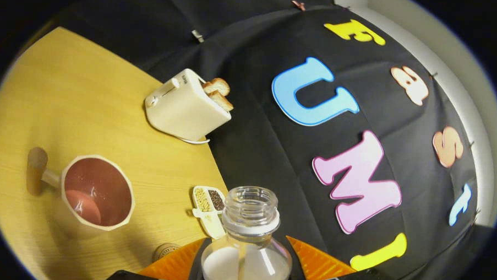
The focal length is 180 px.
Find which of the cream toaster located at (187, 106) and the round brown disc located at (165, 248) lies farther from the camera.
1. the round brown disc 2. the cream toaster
2.
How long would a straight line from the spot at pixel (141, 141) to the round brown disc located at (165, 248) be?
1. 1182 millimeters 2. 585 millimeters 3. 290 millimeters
3.
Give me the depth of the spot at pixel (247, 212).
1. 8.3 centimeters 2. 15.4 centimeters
1.
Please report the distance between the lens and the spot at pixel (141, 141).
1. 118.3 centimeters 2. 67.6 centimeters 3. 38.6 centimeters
3.
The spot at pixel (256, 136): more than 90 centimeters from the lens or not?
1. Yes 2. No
2.
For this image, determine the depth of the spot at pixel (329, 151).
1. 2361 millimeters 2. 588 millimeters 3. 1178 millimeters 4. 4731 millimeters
2.
